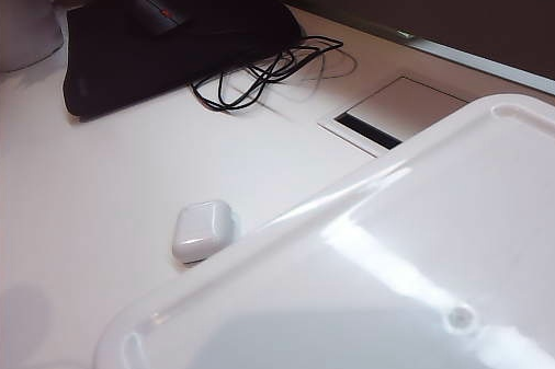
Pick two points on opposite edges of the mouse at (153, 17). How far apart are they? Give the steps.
True size ~ 5.1 cm
Endpoints: (143, 28), (168, 2)
Size in the image = sqrt((168 - 143)**2 + (28 - 2)**2) = 36 px
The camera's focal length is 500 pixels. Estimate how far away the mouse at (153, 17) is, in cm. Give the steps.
Distance from the camera = focal length * true size / size in the image = 500 * 5.1 / 36 = 70.8 cm
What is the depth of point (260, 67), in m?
0.595
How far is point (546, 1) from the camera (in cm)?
39.1
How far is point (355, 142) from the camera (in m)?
0.460
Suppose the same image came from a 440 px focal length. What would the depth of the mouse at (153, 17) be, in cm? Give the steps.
Distance from the camera = focal length * true size / size in the image = 440 * 5.1 / 36 = 62.3 cm
